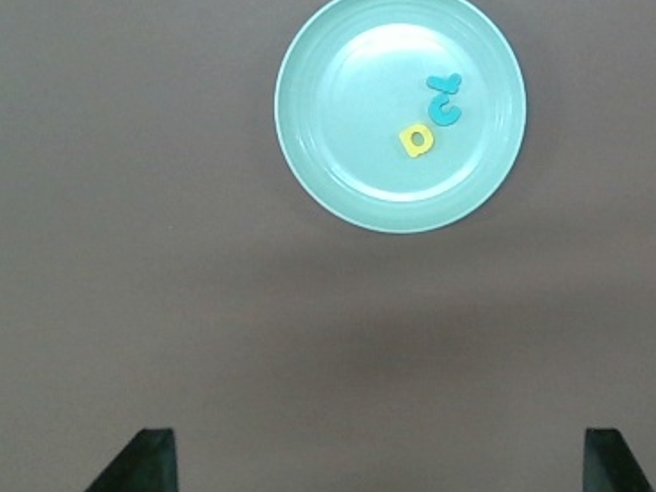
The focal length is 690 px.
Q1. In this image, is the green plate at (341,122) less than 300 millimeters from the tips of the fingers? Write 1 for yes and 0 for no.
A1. 0

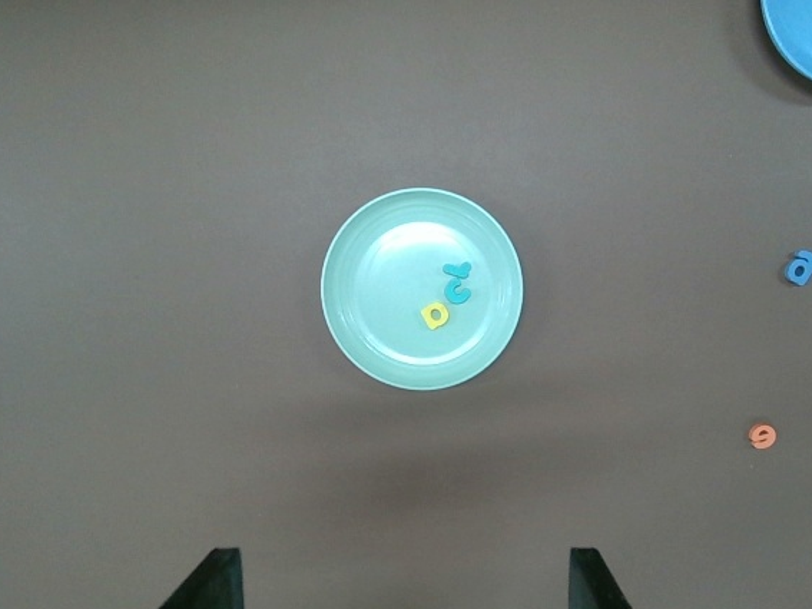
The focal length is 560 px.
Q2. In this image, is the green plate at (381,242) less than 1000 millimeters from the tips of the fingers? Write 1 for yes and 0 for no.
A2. 1

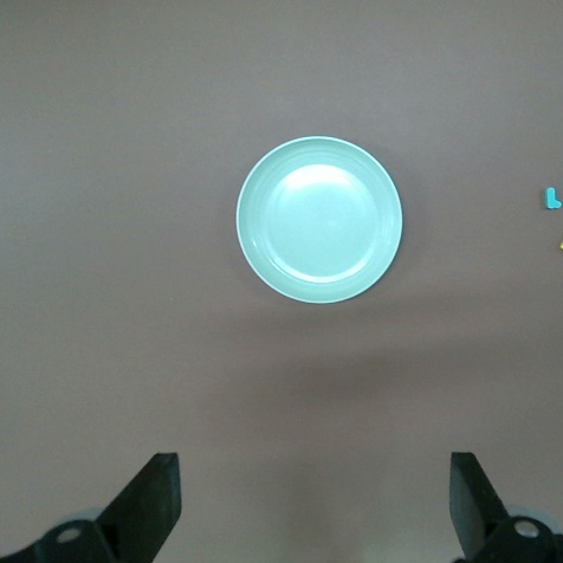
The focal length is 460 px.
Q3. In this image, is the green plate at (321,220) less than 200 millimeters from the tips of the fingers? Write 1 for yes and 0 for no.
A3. 0

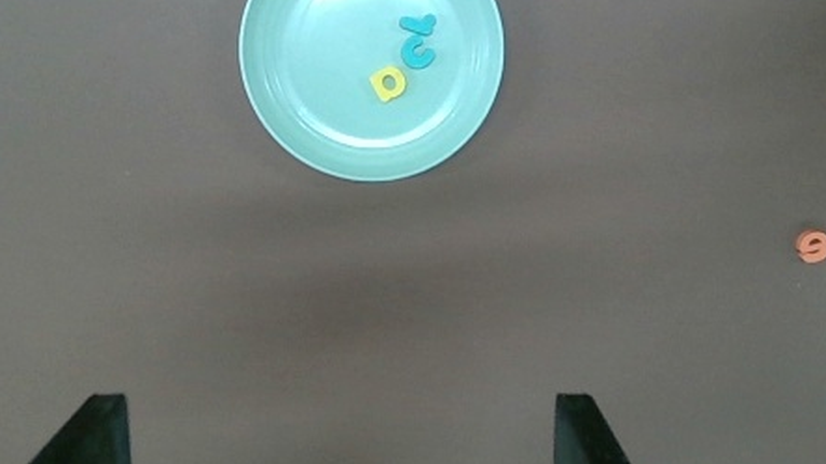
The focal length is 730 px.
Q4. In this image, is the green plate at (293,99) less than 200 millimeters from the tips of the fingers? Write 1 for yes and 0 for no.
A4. 0

